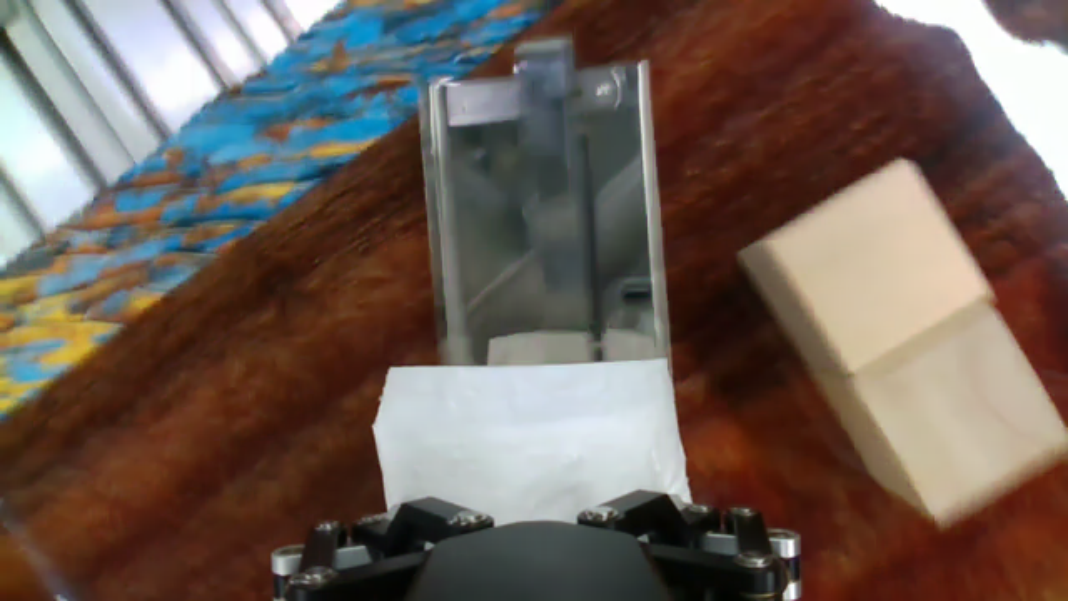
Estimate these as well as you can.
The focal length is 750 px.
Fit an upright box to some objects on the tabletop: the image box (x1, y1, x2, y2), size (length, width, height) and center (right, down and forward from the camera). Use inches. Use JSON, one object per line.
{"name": "wooden block", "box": [741, 160, 991, 372], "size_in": [2.7, 2.4, 2.3], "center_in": [5.2, -0.5, 12.6]}

